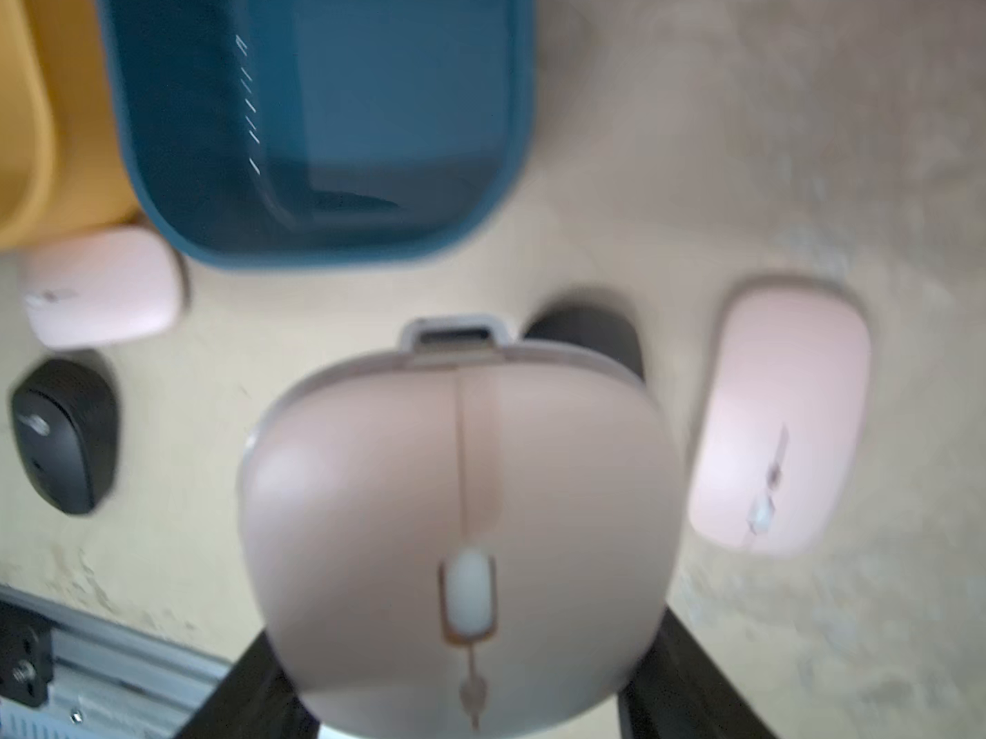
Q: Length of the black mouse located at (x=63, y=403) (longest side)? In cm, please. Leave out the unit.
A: 9.3
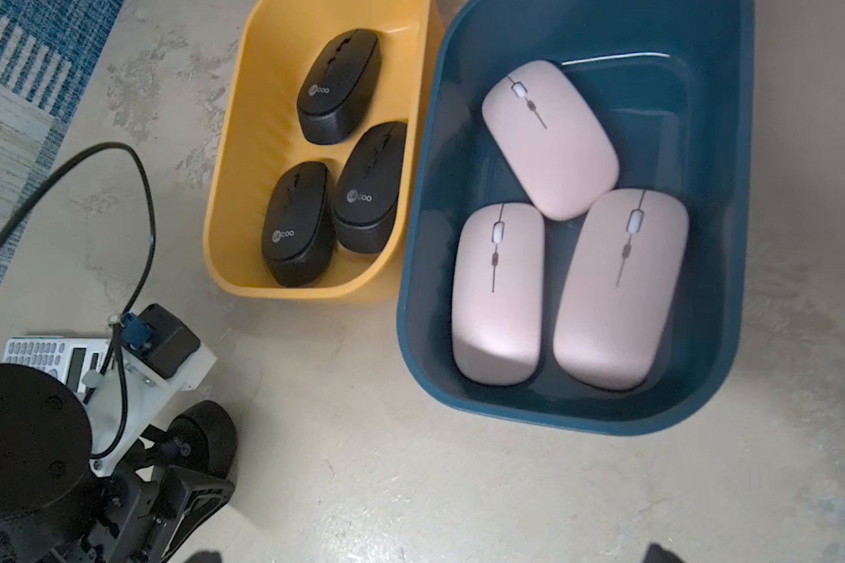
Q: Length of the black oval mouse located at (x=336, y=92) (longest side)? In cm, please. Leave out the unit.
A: 9.3
